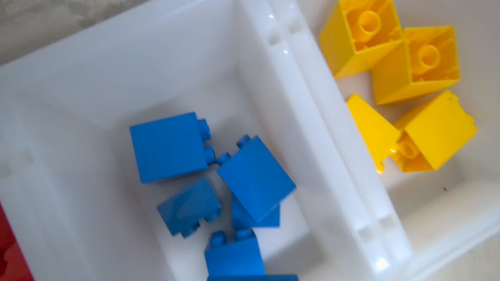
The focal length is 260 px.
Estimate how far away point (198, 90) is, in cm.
18.3
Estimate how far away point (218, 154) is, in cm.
18.1
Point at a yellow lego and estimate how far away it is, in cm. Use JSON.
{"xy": [361, 33], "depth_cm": 15.6}
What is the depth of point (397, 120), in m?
0.19
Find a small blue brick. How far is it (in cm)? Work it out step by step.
Position in the image: (193, 205)
Edges: (165, 224), (215, 195)
Size in the image = √((215 − 165)² + (224 − 195)²) = 58 px
Actual size ≈ 3.3 cm
Distance from the camera = focal length × actual size / size in the image = 260 × 3.3 / 58 = 14.8 cm
